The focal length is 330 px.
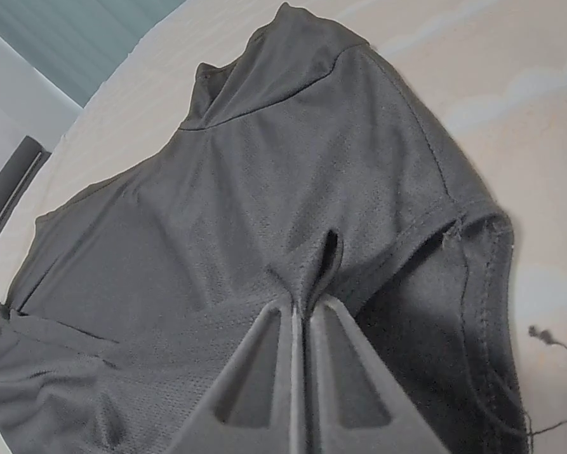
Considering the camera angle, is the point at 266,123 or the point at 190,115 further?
the point at 190,115

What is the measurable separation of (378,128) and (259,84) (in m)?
0.126

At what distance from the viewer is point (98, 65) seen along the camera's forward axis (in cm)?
188.7

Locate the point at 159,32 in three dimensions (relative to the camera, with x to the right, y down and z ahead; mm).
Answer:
(-458, -668, 997)

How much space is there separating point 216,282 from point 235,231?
26 millimetres

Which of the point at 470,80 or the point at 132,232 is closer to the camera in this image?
the point at 470,80

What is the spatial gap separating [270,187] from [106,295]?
0.475 feet

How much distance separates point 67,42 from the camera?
1725mm

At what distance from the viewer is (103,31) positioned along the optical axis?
164.4 centimetres

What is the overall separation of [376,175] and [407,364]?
72 mm

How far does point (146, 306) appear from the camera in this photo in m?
0.185

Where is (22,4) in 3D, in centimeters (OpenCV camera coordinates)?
(-172.0, -127.3, 143.8)

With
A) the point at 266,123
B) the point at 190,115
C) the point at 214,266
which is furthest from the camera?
the point at 190,115

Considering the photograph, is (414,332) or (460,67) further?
(460,67)

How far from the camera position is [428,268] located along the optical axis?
0.102 meters

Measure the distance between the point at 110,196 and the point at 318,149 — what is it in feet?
0.755

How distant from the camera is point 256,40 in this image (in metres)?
0.287

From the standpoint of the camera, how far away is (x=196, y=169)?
22.8 cm

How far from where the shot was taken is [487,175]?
107 millimetres

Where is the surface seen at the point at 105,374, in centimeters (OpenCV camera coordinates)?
(-9.8, 8.7, 17.4)

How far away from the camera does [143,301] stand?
0.189 meters

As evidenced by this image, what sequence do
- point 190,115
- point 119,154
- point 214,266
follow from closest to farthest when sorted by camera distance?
point 214,266, point 190,115, point 119,154

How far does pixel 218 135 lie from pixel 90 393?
18.5 cm
